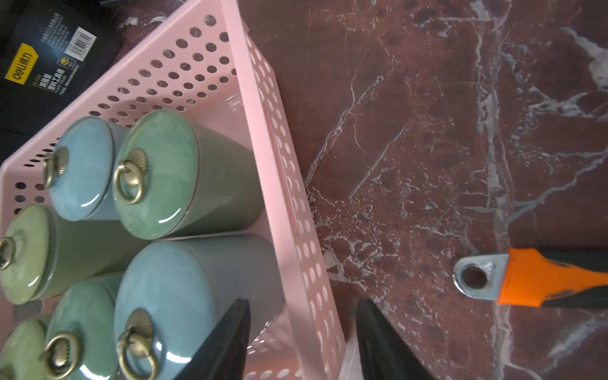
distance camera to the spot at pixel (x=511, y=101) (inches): 5.6
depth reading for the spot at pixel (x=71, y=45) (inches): 11.5
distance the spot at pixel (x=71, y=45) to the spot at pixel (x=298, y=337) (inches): 17.5
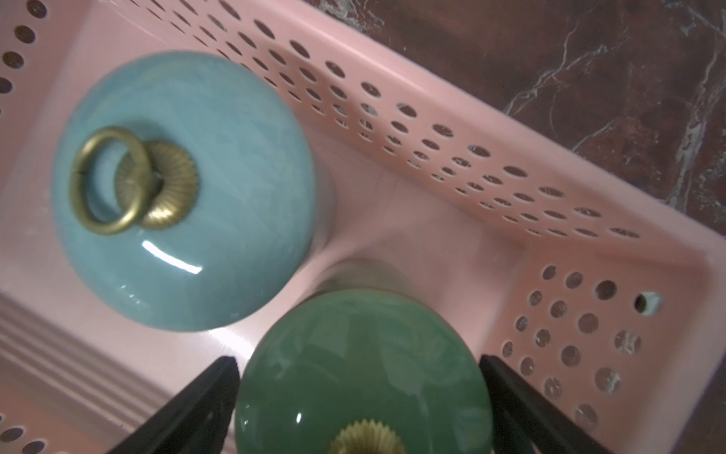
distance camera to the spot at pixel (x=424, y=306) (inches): 3.2
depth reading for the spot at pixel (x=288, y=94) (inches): 5.5
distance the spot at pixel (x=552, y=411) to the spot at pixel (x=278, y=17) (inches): 5.3
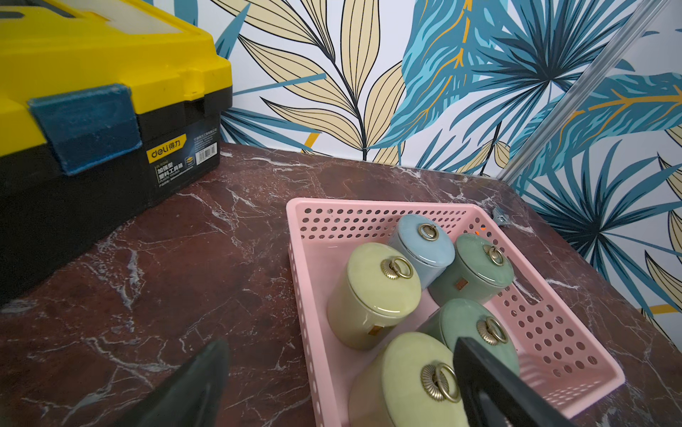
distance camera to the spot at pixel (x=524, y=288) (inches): 13.7
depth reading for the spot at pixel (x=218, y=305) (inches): 10.2
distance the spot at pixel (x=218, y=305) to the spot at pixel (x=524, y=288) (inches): 16.1
